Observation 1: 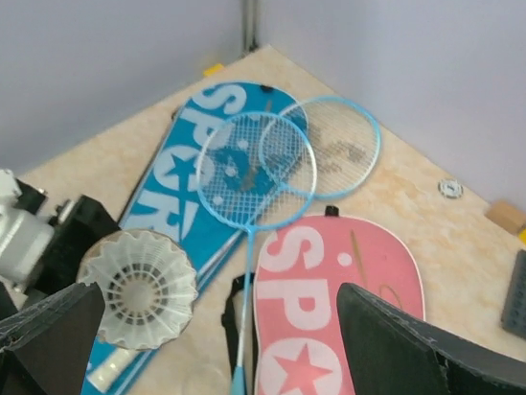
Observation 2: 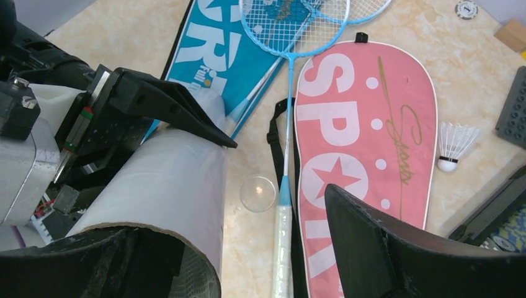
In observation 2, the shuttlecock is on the right.
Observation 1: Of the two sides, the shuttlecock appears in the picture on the left.
